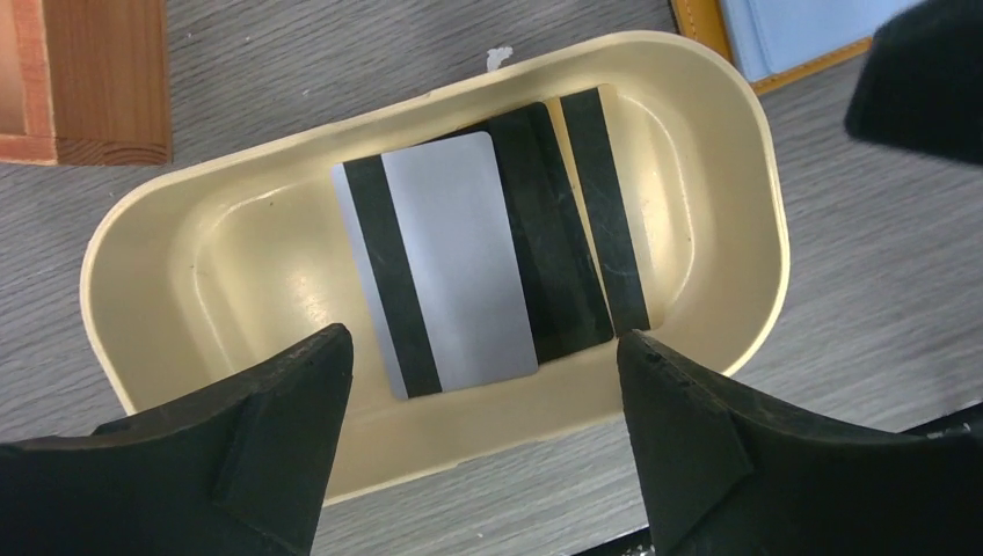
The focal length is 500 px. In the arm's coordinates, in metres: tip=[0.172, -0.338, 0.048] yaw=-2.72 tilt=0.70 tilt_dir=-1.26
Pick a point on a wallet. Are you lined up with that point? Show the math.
Wallet: pixel (783, 39)
Spot straight below the gripper: (477, 319)
Offset right in the image ≈ 0.096 m
Offset up in the image ≈ 0.090 m
Image right, in the arm's axes = (cos(yaw), sin(yaw)) = (cos(-2.72), sin(-2.72)) = (-0.912, -0.409)
Image up, in the arm's axes = (-sin(yaw), cos(yaw)) = (0.409, -0.912)
Move = offset right * image right + offset up * image up = 0.096 * (-0.912, -0.409) + 0.090 * (0.409, -0.912) = (-0.051, -0.121) m
Target = tip + move = (0.172, -0.338) + (-0.051, -0.121) = (0.121, -0.459) m
Distance to move = sqrt((-0.051)^2 + (-0.121)^2) = 0.131 m
Lined up (within 0.02 m)? 0.131 >= 0.02, so no
